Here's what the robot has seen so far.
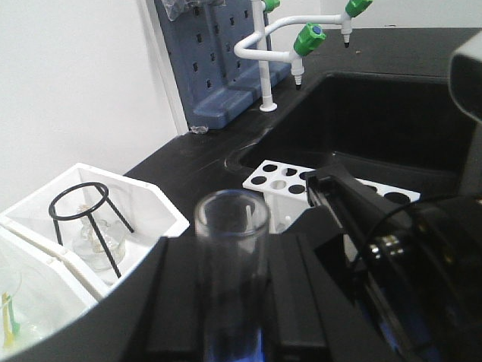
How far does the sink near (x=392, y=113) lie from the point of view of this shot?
Depth: 970 mm.
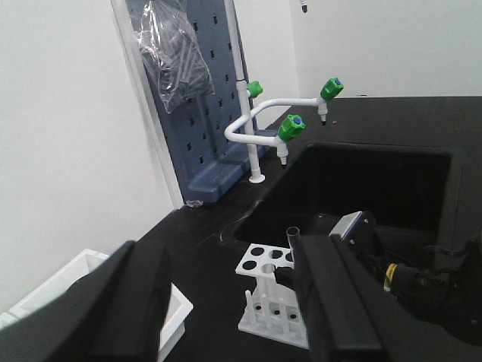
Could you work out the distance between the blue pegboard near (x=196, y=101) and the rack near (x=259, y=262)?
My estimate is 521 mm.
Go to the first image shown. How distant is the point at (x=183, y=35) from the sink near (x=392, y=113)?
Approximately 560 mm.
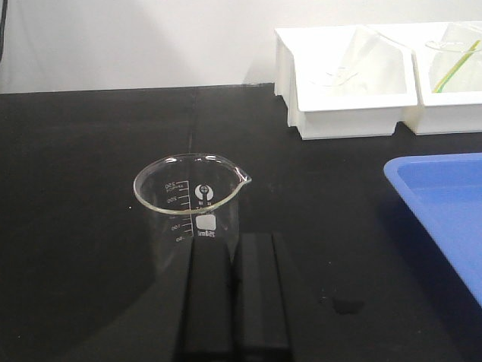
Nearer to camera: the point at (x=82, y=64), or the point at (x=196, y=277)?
The point at (x=196, y=277).
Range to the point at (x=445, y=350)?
The point at (x=445, y=350) sits about 264 mm away.
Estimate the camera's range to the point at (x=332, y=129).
Maybe 518 mm.
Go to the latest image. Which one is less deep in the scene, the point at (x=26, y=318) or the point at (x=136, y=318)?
Should be the point at (x=136, y=318).
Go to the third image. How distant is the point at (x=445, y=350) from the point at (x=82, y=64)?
Close to 713 mm.
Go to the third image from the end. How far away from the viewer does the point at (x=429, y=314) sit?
The camera is 171 mm from the point at (x=429, y=314).
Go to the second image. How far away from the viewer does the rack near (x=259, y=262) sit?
The rack near (x=259, y=262) sits about 563 mm away.
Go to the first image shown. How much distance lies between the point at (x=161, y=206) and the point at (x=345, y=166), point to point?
I'd say 646 mm.
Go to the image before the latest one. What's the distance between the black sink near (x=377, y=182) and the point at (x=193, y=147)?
I get 526 mm.
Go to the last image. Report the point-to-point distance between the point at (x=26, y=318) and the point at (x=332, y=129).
~410 mm
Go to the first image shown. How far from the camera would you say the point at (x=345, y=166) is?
It's roughly 1046 mm from the lens.
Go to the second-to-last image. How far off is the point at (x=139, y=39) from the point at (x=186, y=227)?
That's roughly 447 mm.
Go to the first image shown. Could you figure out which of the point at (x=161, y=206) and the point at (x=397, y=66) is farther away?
I'd go with the point at (x=397, y=66).
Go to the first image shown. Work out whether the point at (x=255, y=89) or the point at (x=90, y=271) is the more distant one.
The point at (x=255, y=89) is further away.
